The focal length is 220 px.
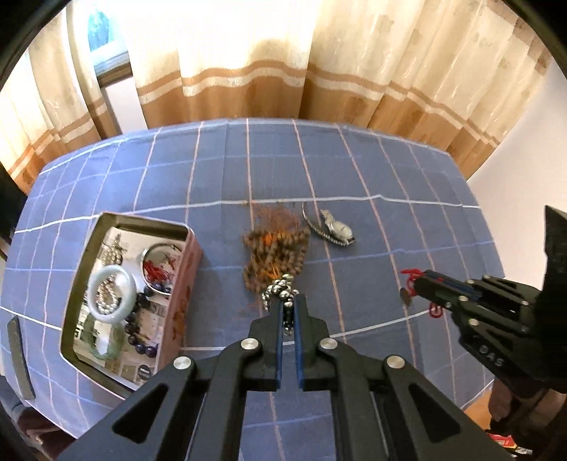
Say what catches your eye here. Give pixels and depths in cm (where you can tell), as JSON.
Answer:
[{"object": "open pink box", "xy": [184, 284], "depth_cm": 20.8}, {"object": "brown bead necklace", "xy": [275, 252]}]

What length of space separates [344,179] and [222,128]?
23.5cm

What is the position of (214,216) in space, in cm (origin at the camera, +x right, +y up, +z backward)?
(-9.4, 3.6, -27.4)

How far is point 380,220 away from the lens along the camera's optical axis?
0.992 feet

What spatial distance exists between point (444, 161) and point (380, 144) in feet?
0.703

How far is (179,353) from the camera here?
196 mm

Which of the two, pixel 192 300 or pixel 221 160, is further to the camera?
pixel 221 160

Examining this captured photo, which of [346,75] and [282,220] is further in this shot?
[346,75]

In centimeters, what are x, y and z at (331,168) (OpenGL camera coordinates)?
(7.4, 12.3, -33.6)

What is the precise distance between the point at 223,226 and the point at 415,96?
982 millimetres

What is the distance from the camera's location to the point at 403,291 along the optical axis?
256 millimetres

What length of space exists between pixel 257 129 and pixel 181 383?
0.392 m

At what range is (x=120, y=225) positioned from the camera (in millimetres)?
239

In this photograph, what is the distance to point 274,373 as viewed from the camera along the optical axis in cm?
6.8

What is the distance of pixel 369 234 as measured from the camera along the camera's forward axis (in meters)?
0.289

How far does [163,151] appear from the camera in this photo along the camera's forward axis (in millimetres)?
313

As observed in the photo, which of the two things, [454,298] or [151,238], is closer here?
[454,298]

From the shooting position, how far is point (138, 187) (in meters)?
0.279
